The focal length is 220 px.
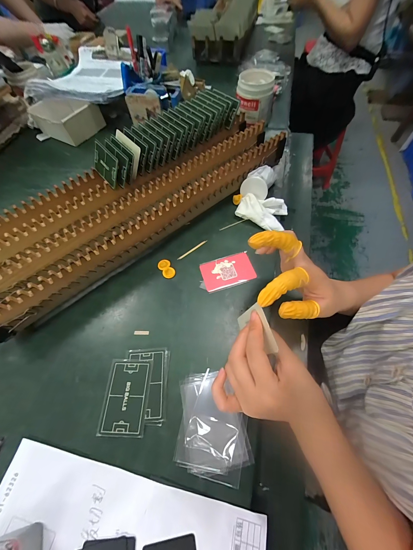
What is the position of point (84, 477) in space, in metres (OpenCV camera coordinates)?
(-0.139, 0.232, 0.246)

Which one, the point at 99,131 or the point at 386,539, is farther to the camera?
the point at 99,131

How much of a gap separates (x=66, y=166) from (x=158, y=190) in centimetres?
30.6

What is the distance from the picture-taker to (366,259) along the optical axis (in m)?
1.23

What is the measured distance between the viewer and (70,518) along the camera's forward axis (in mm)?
232

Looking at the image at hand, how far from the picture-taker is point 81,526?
22.8 cm

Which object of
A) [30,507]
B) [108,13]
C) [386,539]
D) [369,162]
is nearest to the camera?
[386,539]

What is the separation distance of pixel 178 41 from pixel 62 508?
1.43 meters

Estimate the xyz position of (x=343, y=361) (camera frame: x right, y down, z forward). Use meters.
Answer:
(0.194, 0.124, 0.300)

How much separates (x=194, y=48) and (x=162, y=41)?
7.28 inches

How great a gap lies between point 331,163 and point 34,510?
1876mm

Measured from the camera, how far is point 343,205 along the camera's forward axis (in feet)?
4.80

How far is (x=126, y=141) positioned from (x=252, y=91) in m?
0.35

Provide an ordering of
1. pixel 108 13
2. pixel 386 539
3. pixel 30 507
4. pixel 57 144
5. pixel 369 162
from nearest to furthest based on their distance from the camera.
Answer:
pixel 386 539 → pixel 30 507 → pixel 57 144 → pixel 108 13 → pixel 369 162

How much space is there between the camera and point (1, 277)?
12.10 inches

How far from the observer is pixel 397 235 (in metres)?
1.30

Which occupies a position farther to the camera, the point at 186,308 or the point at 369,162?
the point at 369,162

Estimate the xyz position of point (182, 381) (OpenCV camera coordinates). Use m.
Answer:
(-0.032, 0.143, 0.287)

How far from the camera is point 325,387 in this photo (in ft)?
1.05

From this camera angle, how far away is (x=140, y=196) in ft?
1.20

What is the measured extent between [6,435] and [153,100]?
2.181 ft

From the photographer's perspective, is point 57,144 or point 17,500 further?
point 57,144

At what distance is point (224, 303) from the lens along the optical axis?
1.128ft
